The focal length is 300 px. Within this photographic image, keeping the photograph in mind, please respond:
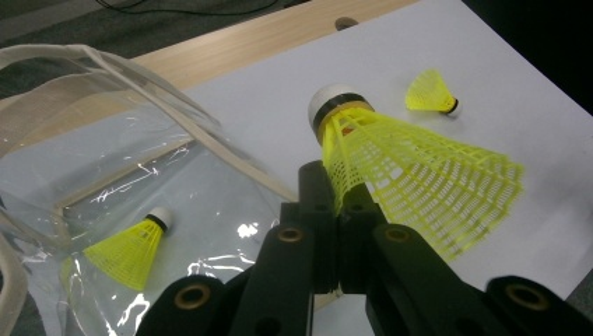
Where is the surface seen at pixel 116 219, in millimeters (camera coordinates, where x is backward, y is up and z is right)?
(-337, -57, -201)

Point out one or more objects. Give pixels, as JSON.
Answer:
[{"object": "yellow shuttlecock", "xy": [411, 174]}]

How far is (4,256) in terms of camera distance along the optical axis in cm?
14.7

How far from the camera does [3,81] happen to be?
0.243 m

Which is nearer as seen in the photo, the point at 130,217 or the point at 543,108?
the point at 130,217

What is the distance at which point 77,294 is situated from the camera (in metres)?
0.306

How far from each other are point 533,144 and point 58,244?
25.74 inches

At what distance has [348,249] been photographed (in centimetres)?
8.0

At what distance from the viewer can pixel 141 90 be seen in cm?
18.8

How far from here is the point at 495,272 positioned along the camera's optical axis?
381mm

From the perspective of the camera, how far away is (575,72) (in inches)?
24.81

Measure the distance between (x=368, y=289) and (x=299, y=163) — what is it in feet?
1.075

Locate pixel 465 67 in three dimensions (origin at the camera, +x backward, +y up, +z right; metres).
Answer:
(-0.527, 0.175, 0.293)

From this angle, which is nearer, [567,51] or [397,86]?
[397,86]

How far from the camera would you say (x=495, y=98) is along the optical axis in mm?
507

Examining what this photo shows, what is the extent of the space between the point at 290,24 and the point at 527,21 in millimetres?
537

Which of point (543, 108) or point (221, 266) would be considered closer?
point (221, 266)

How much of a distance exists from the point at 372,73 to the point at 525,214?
0.302 m
